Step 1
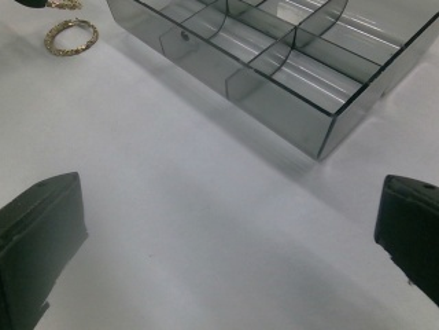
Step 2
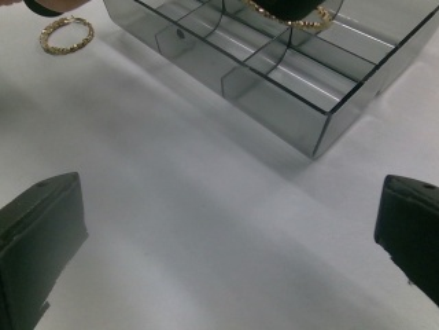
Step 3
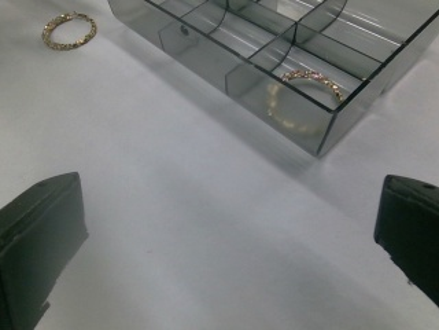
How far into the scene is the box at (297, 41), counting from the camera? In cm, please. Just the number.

19.3

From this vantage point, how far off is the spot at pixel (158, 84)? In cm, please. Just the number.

19.4

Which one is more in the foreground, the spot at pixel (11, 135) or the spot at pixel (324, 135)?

spot at pixel (324, 135)

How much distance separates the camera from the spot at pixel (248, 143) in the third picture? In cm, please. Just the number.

16.7

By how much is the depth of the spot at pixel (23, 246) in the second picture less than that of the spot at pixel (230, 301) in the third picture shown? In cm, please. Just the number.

6.9

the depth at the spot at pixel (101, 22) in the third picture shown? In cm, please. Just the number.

23.2

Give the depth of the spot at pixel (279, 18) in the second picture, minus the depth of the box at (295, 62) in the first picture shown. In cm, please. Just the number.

-7.8

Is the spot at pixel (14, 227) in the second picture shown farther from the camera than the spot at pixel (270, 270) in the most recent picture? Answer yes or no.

no

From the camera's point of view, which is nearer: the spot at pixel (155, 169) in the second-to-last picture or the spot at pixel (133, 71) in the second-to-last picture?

spot at pixel (155, 169) in the second-to-last picture

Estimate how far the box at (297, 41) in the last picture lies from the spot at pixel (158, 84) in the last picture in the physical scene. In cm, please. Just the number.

9.3

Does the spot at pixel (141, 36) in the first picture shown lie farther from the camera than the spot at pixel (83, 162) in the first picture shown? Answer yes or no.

yes

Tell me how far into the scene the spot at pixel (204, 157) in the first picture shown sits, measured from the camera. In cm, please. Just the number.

16.6

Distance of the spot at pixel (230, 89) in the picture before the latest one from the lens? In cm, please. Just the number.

16.4

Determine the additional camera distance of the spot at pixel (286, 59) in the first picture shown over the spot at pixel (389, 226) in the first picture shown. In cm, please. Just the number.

12.1

